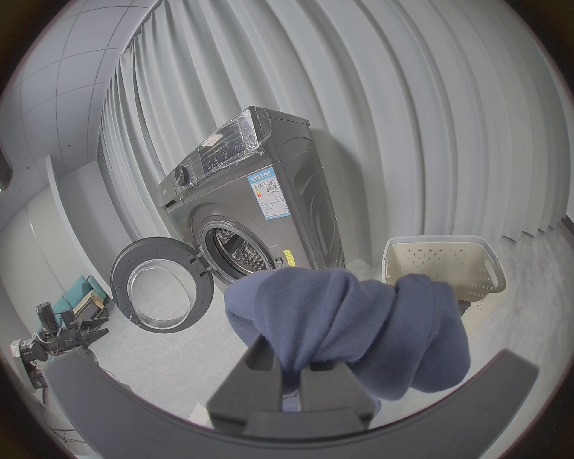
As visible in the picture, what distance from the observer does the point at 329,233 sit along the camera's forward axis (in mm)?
563

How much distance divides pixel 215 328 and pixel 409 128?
1.46 metres

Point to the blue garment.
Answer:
[353, 322]

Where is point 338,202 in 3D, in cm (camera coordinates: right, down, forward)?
(26.5, -13.9, 77.0)

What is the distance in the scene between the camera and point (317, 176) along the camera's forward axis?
0.54m

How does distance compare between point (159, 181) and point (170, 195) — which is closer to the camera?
point (170, 195)

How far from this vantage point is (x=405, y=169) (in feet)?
1.87

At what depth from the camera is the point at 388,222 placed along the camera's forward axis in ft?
2.54

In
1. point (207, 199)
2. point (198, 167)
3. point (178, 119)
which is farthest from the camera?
point (178, 119)

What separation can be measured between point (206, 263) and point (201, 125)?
0.82 m

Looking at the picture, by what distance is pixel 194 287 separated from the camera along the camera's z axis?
0.60 metres

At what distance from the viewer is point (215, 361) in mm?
622

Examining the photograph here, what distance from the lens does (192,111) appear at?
722 mm

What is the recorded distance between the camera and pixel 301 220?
0.36m

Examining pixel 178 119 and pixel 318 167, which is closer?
pixel 318 167

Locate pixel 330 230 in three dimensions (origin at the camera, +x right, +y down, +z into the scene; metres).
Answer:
(0.165, 0.004, 0.586)

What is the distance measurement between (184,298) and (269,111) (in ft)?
2.47

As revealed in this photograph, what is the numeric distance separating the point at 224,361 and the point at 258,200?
0.84 metres
